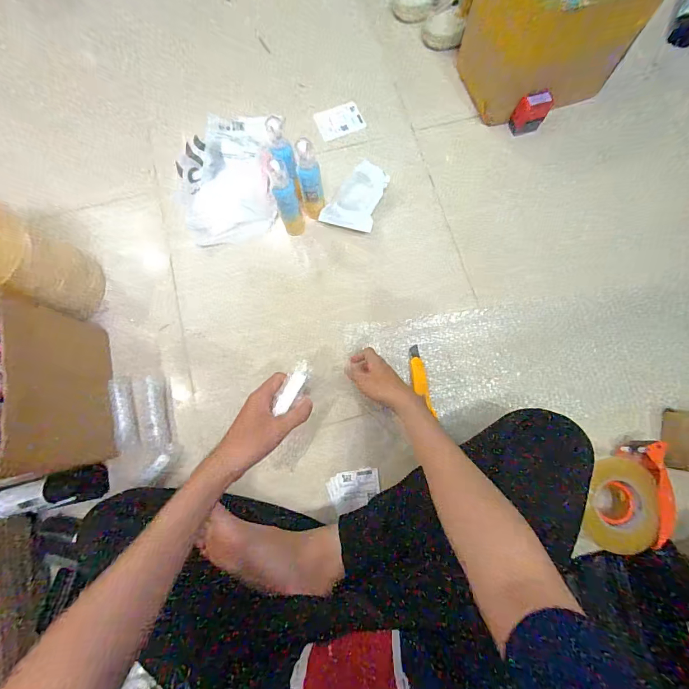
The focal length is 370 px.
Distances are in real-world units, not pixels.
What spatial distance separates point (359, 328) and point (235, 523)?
0.397 meters

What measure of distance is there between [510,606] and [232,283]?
681 millimetres

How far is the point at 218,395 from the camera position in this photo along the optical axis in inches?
28.13

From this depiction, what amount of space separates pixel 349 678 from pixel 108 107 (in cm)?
131.9

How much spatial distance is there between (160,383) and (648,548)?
0.887m

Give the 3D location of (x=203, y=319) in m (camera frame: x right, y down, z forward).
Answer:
(-0.280, -0.051, 0.750)

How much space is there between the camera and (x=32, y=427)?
62.5cm

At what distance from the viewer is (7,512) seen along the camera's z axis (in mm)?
595

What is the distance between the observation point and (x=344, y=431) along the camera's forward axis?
2.258ft

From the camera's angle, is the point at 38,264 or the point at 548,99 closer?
the point at 38,264

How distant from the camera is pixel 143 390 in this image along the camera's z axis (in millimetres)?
709

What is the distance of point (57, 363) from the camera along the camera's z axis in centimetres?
65.5

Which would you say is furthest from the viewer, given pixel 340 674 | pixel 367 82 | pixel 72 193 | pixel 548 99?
pixel 72 193

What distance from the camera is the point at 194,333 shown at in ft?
2.441

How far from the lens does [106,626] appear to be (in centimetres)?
33.7

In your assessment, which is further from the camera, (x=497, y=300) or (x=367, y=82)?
(x=367, y=82)

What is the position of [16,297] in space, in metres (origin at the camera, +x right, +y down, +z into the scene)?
(-0.508, -0.074, 0.595)

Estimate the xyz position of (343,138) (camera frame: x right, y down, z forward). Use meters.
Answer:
(0.000, -0.477, 0.845)

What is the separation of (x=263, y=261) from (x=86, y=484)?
521mm

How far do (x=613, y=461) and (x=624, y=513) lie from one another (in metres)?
0.083

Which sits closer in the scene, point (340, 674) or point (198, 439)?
point (340, 674)

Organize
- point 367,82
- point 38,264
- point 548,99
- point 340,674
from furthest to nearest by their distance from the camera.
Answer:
1. point 367,82
2. point 548,99
3. point 38,264
4. point 340,674

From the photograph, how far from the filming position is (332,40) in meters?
0.969
